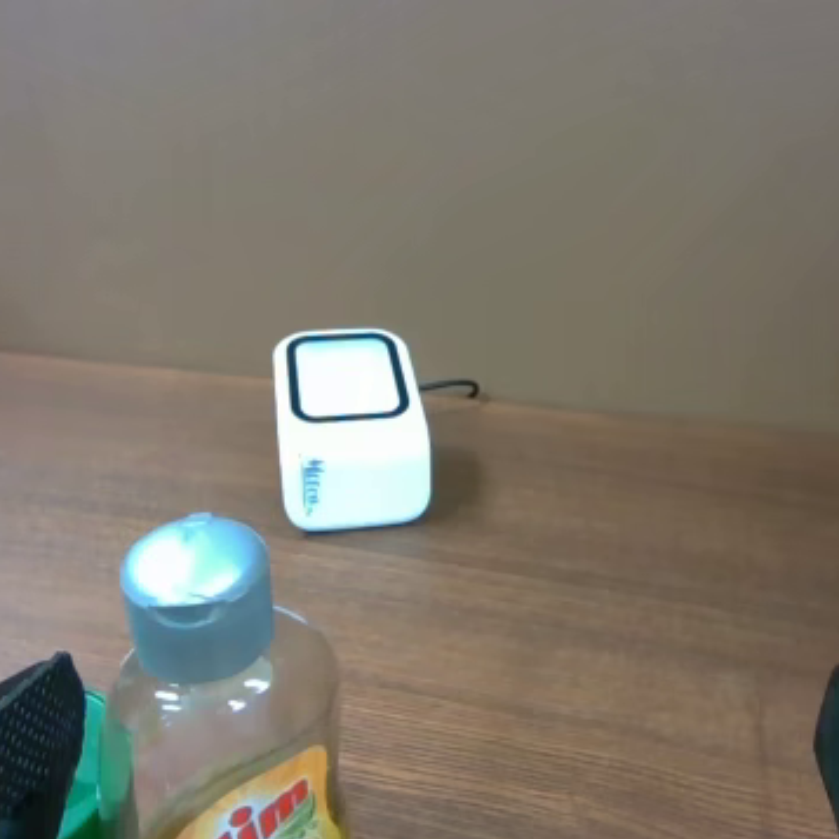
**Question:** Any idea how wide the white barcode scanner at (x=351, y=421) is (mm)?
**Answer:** About 89 millimeters

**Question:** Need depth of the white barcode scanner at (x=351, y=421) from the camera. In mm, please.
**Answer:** About 464 millimeters

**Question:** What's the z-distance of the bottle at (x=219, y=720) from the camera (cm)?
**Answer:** About 16.9 centimeters

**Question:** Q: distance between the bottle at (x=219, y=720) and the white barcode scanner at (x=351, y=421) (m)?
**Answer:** About 0.303 meters

